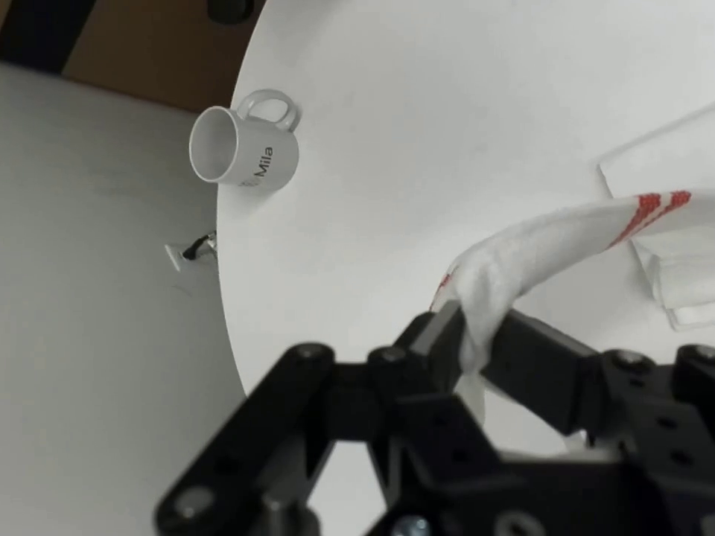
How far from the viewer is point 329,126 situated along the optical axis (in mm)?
633

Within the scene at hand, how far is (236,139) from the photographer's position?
62.9 centimetres

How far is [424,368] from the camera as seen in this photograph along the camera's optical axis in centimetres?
12.1

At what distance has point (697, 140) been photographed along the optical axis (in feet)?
1.368

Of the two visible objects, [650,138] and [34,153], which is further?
[34,153]

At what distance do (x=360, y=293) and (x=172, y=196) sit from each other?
2.967 feet

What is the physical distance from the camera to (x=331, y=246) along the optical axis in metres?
0.635

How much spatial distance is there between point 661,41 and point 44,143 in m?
1.197

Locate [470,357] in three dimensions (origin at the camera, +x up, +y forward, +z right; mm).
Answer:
(-21, 127, 26)

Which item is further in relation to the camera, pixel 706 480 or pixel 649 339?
pixel 649 339

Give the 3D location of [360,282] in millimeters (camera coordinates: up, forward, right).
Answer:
(-16, 609, 4)

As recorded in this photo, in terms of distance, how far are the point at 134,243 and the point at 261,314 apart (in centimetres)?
60.2

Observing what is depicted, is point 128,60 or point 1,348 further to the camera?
point 128,60

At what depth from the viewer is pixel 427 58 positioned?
0.554 metres

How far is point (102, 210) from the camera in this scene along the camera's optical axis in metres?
1.183

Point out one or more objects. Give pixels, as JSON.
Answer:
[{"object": "towel", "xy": [561, 235]}]

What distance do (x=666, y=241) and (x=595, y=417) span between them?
15.32 inches

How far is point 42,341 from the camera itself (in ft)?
3.014
